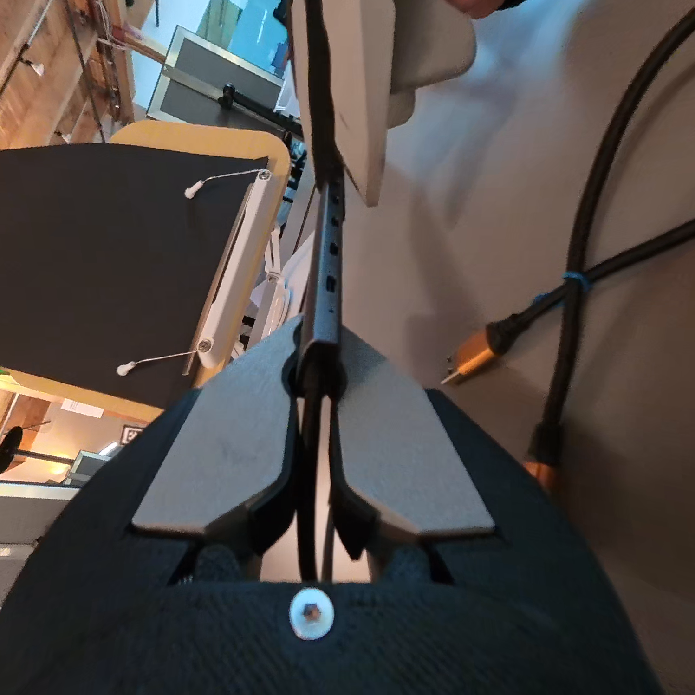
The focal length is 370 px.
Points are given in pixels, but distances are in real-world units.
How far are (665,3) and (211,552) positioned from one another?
0.710 ft

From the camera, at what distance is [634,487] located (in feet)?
0.325

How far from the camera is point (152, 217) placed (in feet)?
1.301

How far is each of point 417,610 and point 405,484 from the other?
2.3cm

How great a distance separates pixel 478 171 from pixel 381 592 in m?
0.212

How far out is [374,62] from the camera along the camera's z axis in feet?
0.434

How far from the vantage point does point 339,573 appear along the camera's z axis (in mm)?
195

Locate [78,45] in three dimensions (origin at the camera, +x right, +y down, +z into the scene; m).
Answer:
(-3.192, -3.558, 4.201)

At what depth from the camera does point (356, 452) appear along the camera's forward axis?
0.078 metres

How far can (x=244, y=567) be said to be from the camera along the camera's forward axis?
0.236 ft

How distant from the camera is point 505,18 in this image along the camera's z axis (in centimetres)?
23.8

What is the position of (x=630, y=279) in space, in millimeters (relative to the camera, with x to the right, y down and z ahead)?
(82, -20, 118)

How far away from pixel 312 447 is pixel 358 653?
0.053 m

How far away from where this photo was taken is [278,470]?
7.3cm

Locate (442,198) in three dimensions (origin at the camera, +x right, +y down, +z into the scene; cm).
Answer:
(5.5, -8.8, 23.1)

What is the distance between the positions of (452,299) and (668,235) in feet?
0.294

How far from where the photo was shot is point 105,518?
61 millimetres
